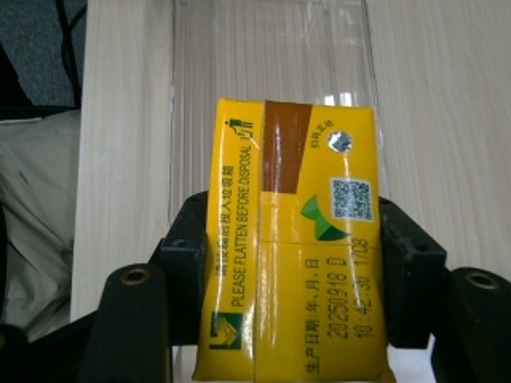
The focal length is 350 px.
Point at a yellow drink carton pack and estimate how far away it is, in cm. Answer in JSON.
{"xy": [293, 329], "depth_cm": 7.6}
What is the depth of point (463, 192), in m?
0.338
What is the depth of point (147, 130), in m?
0.318
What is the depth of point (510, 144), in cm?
35.6
